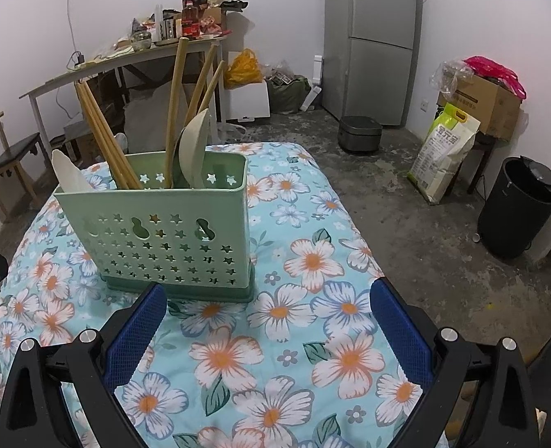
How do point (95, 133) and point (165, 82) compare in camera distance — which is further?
point (165, 82)

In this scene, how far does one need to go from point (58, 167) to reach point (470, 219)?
1633mm

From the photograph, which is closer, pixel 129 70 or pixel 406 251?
pixel 406 251

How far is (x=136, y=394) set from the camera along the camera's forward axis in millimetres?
169

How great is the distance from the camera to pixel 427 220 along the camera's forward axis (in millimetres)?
1117

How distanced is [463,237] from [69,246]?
146.9cm

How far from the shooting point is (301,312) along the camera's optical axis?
24.5 cm

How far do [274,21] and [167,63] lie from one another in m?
1.03

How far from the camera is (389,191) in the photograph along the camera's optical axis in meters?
1.29

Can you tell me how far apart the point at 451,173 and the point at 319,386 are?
133.3 centimetres

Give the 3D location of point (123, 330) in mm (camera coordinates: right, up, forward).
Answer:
(-53, -38, 71)

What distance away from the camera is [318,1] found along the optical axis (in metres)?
1.61

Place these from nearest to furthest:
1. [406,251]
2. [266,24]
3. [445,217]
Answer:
[406,251]
[445,217]
[266,24]

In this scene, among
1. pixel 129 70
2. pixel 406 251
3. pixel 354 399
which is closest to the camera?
pixel 354 399

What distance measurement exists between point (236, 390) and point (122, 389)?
112 mm

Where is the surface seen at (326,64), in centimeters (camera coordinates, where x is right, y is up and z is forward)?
(48.1, 145.2, 194.7)

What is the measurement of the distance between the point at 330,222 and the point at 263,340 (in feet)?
0.61

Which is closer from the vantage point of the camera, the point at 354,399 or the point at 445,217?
the point at 354,399

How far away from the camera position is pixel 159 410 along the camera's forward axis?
163 millimetres

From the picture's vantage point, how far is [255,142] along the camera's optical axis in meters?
1.68

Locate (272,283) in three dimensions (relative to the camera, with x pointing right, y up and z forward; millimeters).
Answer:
(-3, -66, 277)

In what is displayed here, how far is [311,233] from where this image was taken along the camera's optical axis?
32.1 centimetres

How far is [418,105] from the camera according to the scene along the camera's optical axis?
179.9cm
